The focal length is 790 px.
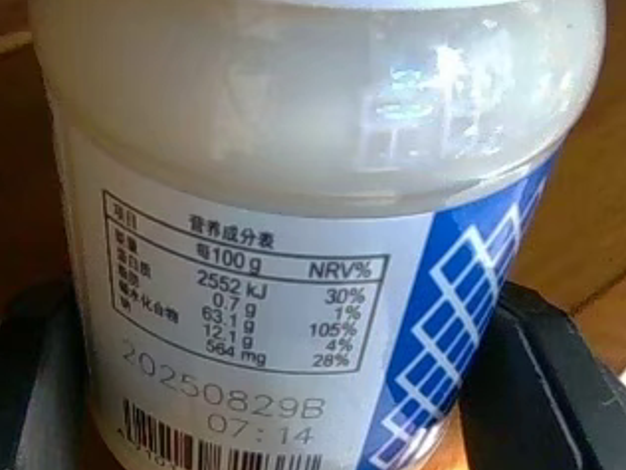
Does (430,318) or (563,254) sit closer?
(430,318)

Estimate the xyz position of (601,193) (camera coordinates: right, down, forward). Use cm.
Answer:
(5.7, -0.8, 16.3)

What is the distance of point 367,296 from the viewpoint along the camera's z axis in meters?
0.07

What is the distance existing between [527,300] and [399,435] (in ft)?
0.07

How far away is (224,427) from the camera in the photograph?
0.09m

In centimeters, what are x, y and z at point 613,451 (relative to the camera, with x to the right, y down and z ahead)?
(2.8, 2.0, 7.5)

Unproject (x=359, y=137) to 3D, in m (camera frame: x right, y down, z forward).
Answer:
(0.004, -0.008, 0.064)

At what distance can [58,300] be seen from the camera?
94 millimetres

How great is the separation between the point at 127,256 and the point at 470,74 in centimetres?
3.5

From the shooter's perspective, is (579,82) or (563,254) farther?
(563,254)

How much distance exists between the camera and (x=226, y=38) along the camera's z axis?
6.1 cm

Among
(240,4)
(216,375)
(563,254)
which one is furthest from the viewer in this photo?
(563,254)

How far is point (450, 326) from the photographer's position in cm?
8.2

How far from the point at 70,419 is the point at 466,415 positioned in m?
0.05

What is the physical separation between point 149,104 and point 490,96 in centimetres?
2.8

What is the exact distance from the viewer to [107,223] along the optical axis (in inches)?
2.90

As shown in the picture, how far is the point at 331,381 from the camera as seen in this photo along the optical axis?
0.265 ft

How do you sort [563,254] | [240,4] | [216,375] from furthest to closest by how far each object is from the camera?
[563,254] → [216,375] → [240,4]

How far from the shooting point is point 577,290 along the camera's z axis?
0.14m

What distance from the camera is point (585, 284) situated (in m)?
0.15
